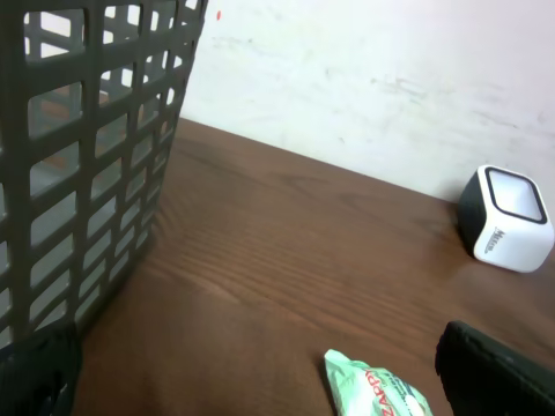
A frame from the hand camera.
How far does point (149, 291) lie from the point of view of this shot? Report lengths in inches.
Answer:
12.0 in
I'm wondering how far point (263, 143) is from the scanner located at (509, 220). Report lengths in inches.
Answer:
14.1 in
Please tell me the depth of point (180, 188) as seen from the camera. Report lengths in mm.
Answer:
444 mm
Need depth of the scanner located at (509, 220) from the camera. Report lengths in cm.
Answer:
46.1 cm
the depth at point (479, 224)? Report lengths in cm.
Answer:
48.2 cm
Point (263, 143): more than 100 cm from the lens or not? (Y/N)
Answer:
N
